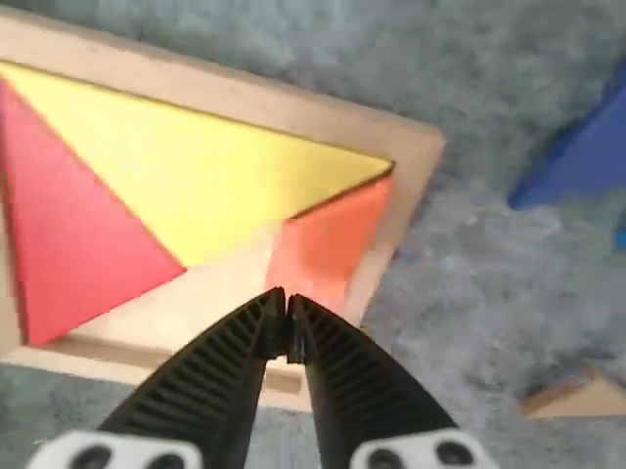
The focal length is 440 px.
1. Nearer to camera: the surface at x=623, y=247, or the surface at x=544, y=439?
surface at x=623, y=247
